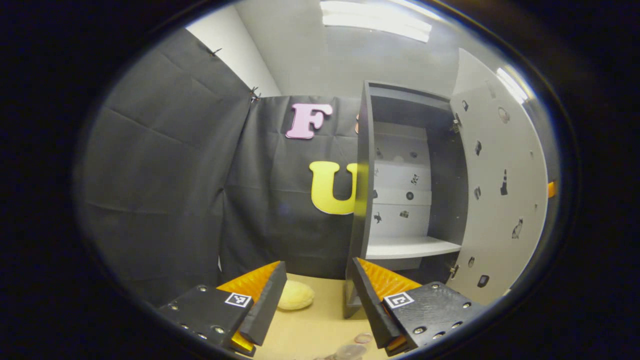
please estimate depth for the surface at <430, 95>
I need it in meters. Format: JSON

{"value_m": 0.430}

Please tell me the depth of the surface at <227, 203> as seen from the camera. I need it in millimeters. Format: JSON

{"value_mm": 803}

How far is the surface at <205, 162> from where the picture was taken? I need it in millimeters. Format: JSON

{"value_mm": 679}

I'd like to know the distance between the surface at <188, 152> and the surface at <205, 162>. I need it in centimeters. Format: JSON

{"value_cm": 12.5}

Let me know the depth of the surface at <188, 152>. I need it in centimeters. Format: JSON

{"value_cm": 56.9}

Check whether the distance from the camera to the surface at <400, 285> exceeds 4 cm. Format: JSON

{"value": true}

